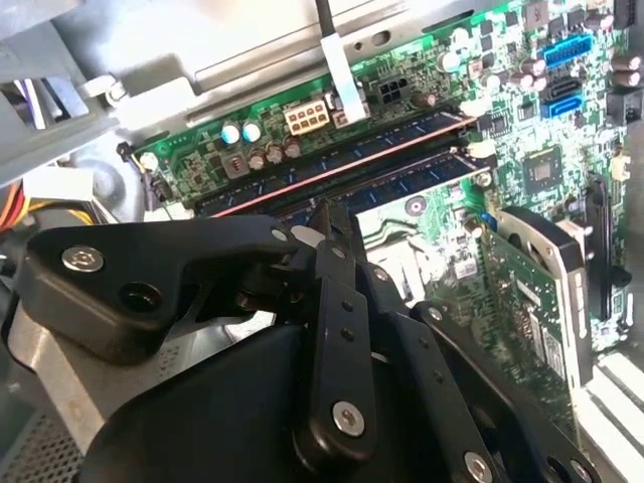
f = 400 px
| camera range to the spot at [159, 298] | 70 millimetres. |
| 3D dist the spot at [301, 36] to the spot at [114, 296] | 166 millimetres. |
| deeper of the spot at [211, 195] and the spot at [85, 413] | The spot at [211, 195]. |
| depth reading for the spot at [114, 296] | 65 millimetres. |
| distance to the spot at [620, 219] minus distance to the spot at [301, 36] | 48 millimetres. |
| the spot at [613, 106] camera depth | 201 millimetres. |
